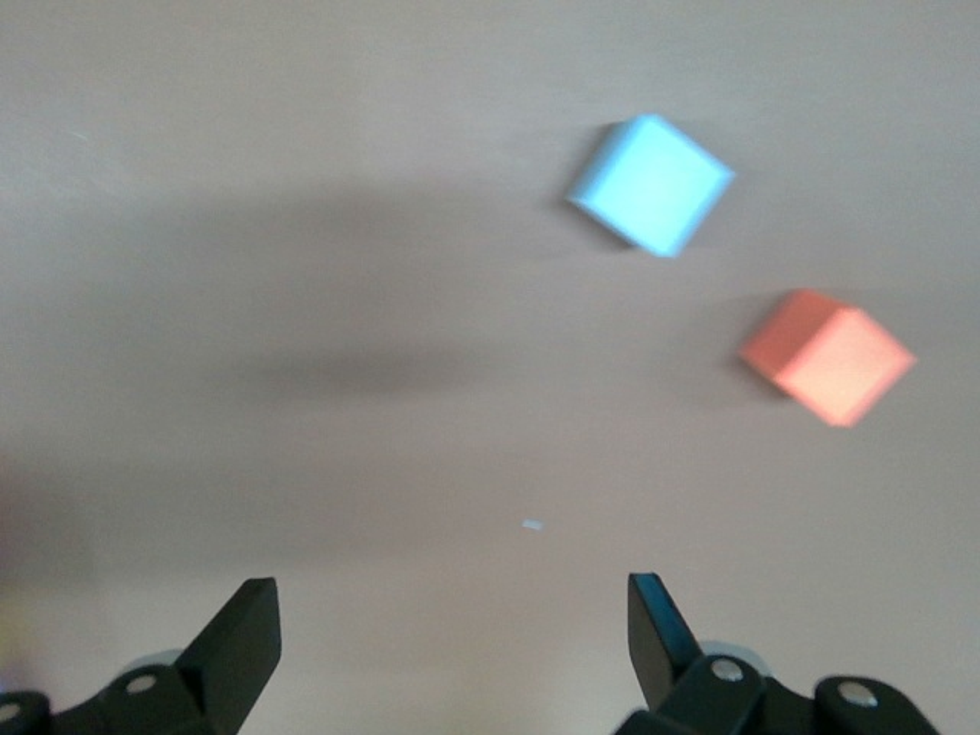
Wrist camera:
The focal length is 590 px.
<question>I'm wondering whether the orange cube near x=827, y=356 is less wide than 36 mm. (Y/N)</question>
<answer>N</answer>
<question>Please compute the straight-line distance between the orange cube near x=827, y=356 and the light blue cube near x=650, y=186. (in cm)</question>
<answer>My estimate is 16.2 cm.</answer>
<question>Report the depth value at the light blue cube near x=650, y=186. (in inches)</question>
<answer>Close to 13.4 in.</answer>
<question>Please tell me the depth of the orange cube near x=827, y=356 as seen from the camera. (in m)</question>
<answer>About 0.378 m from the camera.</answer>
